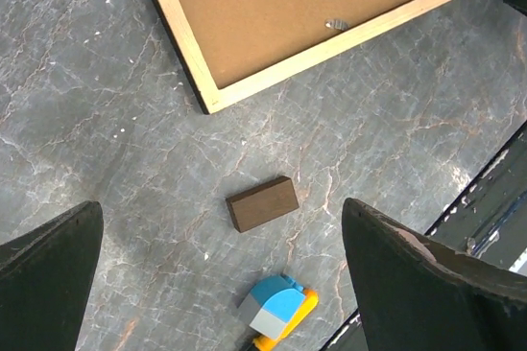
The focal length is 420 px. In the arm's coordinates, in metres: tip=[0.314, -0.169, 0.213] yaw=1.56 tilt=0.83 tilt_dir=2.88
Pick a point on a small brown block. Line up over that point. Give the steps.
Small brown block: at (265, 202)
Where the gripper would land: (156, 158)
Gap right in the picture ≈ 0.092 m
Gap up in the picture ≈ -0.041 m
Picture right, in the arm's axes = (cos(yaw), sin(yaw)) = (cos(1.56), sin(1.56)) = (0.011, 1.000)
Picture up, in the arm's axes = (-sin(yaw), cos(yaw)) = (-1.000, 0.011)
Move = gap right × picture right + gap up × picture up = 0.092 × (0.011, 1.000) + (-0.041) × (-1.000, 0.011) = (0.042, 0.092) m
Target = tip + move = (0.314, -0.169) + (0.042, 0.092) = (0.356, -0.077) m
Length of the move = √(0.042² + 0.092²) = 0.101 m
Lined up before the move (within 0.02 m)? 0.101 ≥ 0.02, so no
